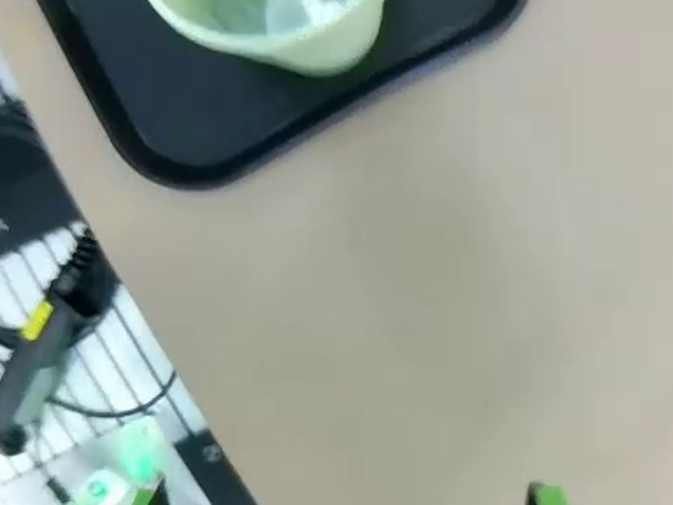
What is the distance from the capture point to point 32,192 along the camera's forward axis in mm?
517

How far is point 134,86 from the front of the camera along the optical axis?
357 millimetres

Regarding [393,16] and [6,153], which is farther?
[6,153]

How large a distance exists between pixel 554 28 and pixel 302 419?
10.84 inches

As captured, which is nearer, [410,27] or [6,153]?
[410,27]

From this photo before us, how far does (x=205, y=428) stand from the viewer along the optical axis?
0.542 metres

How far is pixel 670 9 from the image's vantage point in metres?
0.318

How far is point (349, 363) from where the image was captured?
0.372 metres

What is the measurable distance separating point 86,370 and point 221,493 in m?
0.170

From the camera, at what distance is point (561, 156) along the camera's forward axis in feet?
1.113

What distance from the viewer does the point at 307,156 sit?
1.168ft

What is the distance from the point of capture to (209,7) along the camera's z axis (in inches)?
10.75

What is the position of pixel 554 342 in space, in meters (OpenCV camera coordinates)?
(0.128, 0.051, 0.356)

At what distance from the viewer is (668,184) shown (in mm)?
334

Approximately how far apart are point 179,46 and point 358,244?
6.11 inches

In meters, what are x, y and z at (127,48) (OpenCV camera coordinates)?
(-0.123, -0.123, 0.353)

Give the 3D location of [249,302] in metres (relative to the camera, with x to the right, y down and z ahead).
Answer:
(-0.051, 0.029, 0.373)

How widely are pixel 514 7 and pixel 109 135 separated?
235 millimetres

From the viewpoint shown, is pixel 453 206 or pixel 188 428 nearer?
pixel 453 206

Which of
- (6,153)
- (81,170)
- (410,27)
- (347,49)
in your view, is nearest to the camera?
(347,49)

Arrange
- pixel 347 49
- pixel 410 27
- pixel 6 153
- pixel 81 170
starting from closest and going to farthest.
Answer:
pixel 347 49, pixel 410 27, pixel 81 170, pixel 6 153

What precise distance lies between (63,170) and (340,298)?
0.190 meters

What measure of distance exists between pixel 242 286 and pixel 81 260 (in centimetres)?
21.0
